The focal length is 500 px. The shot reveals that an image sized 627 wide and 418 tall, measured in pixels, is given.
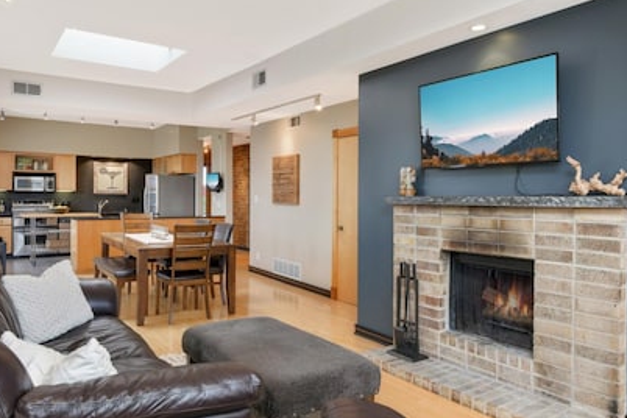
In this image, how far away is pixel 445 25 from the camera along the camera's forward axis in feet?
10.6

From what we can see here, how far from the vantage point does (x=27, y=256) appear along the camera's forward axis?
9396 mm

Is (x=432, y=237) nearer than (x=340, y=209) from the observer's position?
Yes

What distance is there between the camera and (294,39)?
4.59 meters

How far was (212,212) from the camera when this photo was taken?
9409 millimetres

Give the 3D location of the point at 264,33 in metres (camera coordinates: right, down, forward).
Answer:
(-0.43, -1.55, 4.43)

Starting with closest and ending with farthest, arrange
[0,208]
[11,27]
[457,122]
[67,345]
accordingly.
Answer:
[67,345] → [457,122] → [11,27] → [0,208]

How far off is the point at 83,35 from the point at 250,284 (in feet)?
11.9

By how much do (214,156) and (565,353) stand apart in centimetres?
729

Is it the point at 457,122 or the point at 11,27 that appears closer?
the point at 457,122

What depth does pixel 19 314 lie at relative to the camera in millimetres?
2799

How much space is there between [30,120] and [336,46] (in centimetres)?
766

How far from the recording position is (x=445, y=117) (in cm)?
359

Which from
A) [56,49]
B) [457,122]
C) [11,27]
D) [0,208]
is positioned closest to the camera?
[457,122]

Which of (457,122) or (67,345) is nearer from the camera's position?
(67,345)

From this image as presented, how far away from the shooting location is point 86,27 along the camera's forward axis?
171 inches

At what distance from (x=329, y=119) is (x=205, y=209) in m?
3.97

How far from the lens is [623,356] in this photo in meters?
2.63

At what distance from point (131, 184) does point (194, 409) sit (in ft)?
32.5

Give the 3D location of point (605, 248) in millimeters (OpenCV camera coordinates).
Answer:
(1579, 213, 2665)

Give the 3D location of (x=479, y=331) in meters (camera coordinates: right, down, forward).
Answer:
(1.19, 0.87, 3.57)

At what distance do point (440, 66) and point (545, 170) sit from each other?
116 cm

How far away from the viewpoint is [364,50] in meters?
3.92
